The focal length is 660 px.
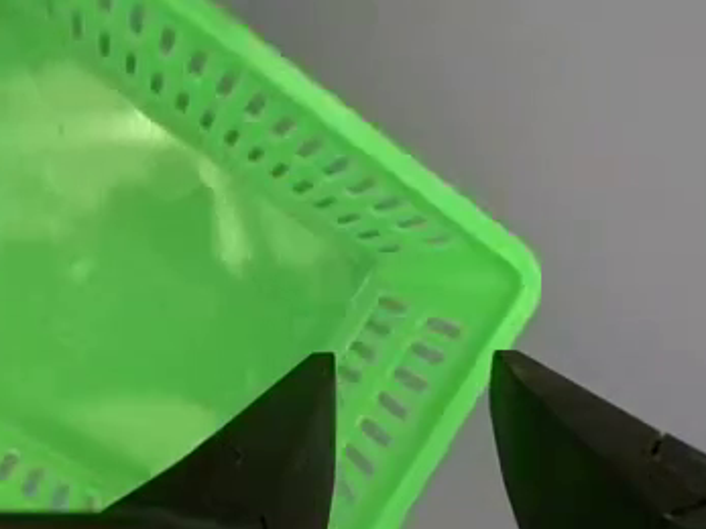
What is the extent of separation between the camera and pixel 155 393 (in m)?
0.169

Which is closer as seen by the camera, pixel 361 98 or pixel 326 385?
pixel 326 385

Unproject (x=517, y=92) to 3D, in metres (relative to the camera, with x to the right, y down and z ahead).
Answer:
(0.043, -0.045, 0.172)

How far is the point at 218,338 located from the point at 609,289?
106 millimetres

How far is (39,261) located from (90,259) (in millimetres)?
12

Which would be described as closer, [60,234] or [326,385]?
[326,385]

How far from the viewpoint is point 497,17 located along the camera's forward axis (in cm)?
16.9

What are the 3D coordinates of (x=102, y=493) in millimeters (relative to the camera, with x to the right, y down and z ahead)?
(-64, 59, 167)

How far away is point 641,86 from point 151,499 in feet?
0.540

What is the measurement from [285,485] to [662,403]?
0.155 meters

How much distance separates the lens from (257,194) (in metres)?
0.162

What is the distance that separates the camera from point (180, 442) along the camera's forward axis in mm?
171

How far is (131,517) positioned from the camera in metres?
0.035

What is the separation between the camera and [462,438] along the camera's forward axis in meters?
0.181

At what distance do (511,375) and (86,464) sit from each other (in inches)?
4.82

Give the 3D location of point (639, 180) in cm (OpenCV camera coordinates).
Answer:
(7.8, -2.3, 17.8)

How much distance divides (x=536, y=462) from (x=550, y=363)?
101 mm

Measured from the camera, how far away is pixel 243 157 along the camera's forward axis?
5.84 inches

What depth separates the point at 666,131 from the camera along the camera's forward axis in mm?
178

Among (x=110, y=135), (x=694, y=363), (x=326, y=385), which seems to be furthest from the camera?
(x=694, y=363)

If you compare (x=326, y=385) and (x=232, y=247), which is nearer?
(x=326, y=385)

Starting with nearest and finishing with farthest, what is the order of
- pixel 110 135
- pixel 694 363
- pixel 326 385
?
pixel 326 385 < pixel 110 135 < pixel 694 363

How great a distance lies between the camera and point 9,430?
0.164m
